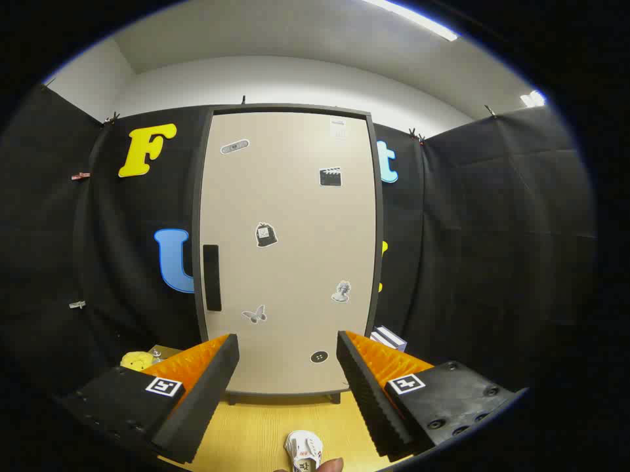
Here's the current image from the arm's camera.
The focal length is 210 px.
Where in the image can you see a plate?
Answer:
I can't spot any plate.
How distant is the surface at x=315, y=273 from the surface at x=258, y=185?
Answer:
22.2 cm
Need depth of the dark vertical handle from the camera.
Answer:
37.9 cm
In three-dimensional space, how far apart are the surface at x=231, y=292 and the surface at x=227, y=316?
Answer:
6.5 cm
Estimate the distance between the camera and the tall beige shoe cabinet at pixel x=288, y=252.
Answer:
39.9 cm
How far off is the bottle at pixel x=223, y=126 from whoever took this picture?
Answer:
This photo doesn't show any bottle.
